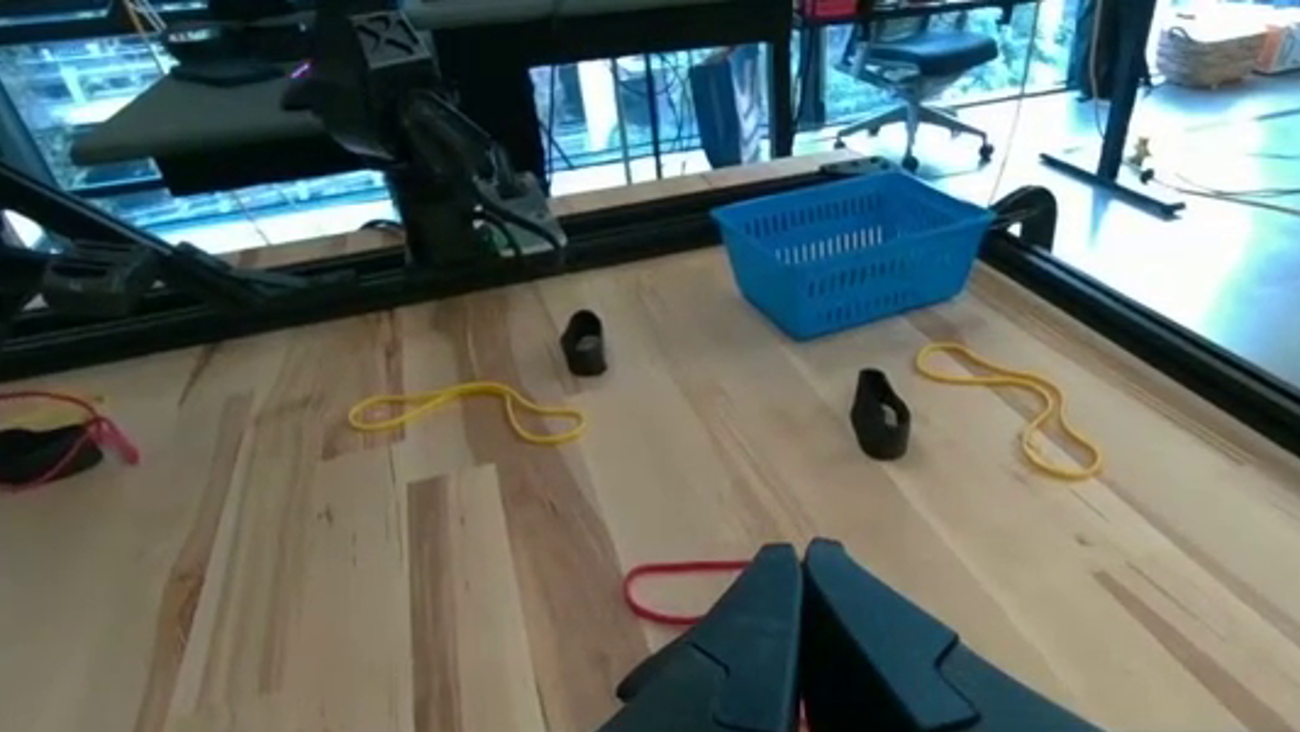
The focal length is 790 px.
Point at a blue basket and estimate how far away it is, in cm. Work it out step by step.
Pixel: (847, 267)
Edges: (737, 280), (992, 216)
Size in pixels = sqrt((992 - 737)^2 + (280 - 216)^2) = 263 px
True size ≈ 16.5 cm
Distance = focal length * true size / size in pixels = 790 * 16.5 / 263 = 49.6 cm
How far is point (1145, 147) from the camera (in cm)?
323.5
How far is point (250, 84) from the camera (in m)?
0.920
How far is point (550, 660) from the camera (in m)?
0.303
